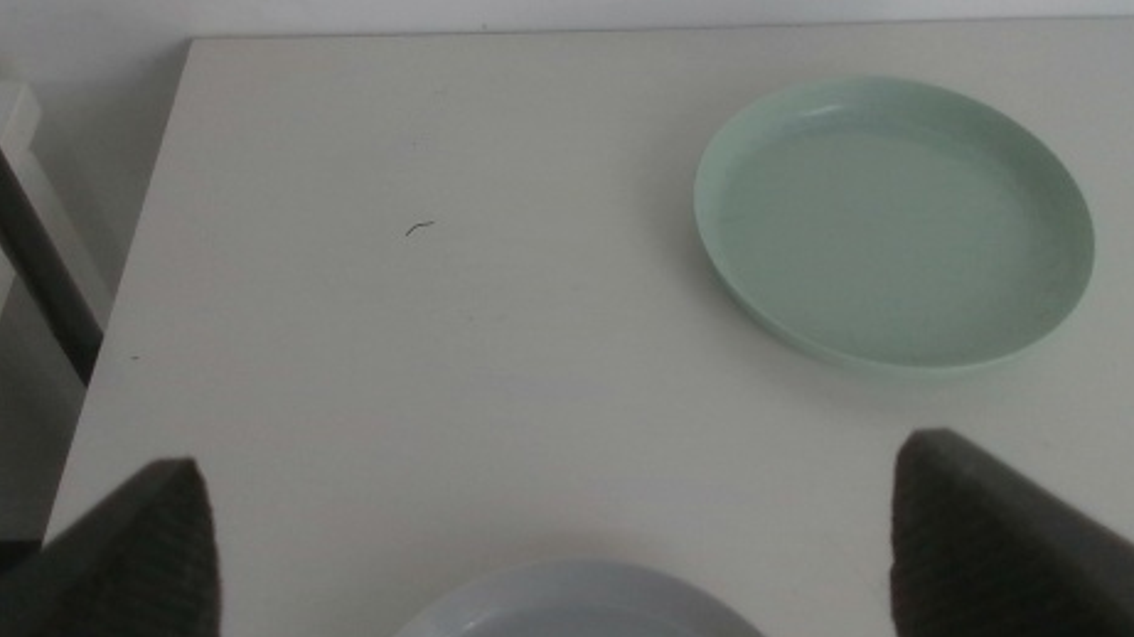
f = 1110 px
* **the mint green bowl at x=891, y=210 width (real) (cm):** 19
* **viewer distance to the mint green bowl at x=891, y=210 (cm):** 58
